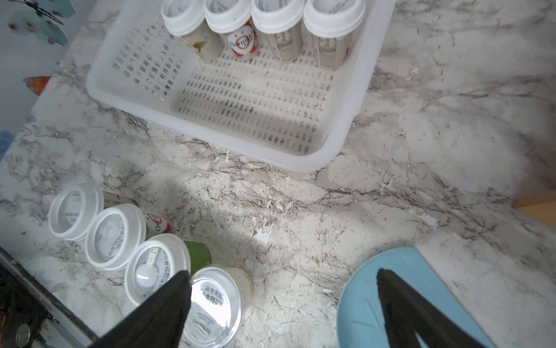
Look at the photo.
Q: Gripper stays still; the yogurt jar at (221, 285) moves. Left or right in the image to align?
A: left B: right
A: B
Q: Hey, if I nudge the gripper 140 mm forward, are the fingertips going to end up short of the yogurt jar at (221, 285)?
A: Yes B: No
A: B
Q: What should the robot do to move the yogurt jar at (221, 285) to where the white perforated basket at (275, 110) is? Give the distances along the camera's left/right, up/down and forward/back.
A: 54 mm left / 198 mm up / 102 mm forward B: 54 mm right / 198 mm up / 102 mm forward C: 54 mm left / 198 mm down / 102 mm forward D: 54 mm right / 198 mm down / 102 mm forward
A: B
